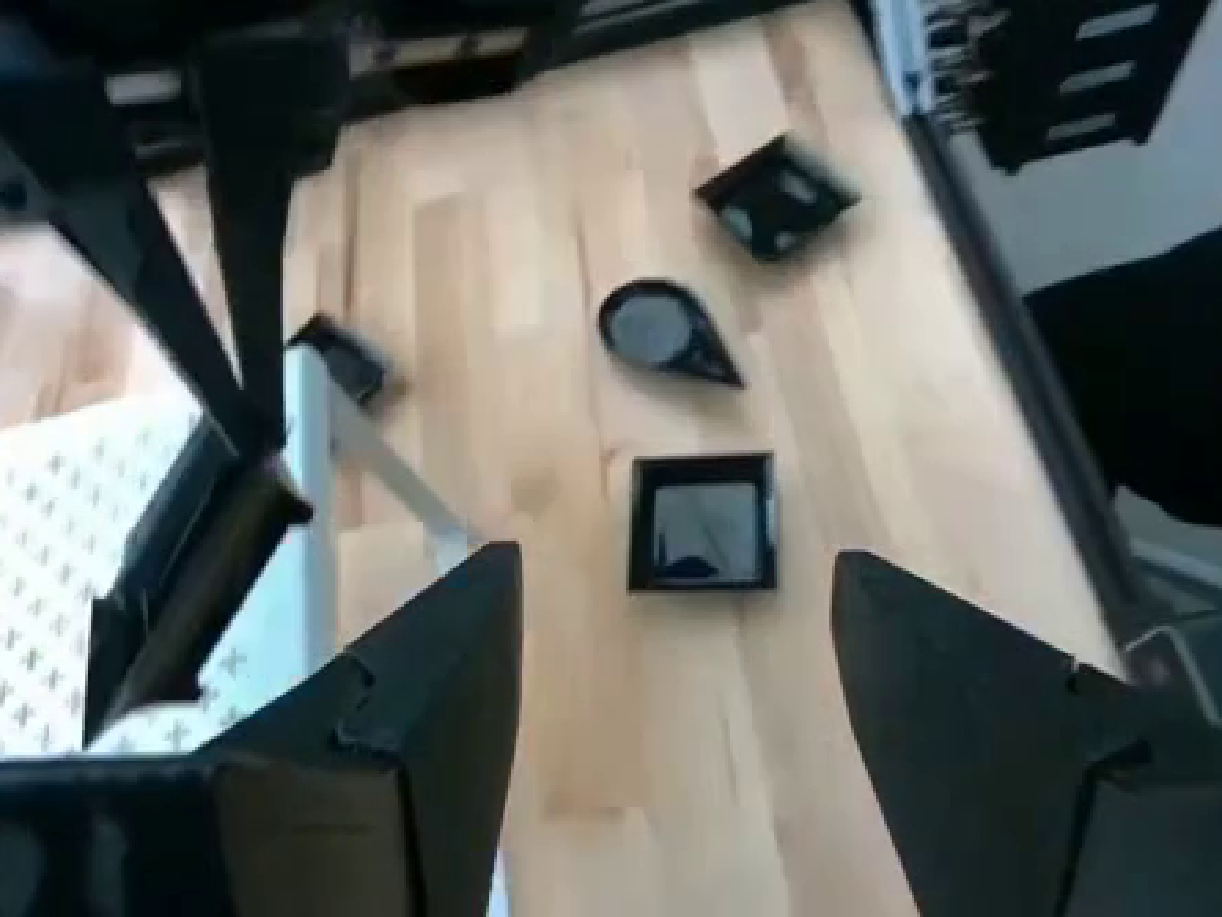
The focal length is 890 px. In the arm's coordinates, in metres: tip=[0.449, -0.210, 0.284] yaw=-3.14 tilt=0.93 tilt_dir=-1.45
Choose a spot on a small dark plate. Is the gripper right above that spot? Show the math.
Small dark plate: pixel (698, 495)
Going straight down, the gripper lands at: (747, 866)
Offset right in the image ~ -0.009 m
Offset up in the image ~ 0.149 m
Image right, in the arm's axes = (cos(yaw), sin(yaw)) = (cos(-3.14), sin(-3.14)) = (-1.000, -0.002)
Image up, in the arm's axes = (-sin(yaw), cos(yaw)) = (0.002, -1.000)
Move = offset right * image right + offset up * image up = -0.009 * (-1.000, -0.002) + 0.149 * (0.002, -1.000) = (0.009, -0.149) m
New position = tip + move = (0.449, -0.210) + (0.009, -0.149) = (0.458, -0.359) m
Distance to move = sqrt(0.009**2 + (-0.149)**2) = 0.149 m
Lined up (within 0.02 m)? 0.149 >= 0.02, so no
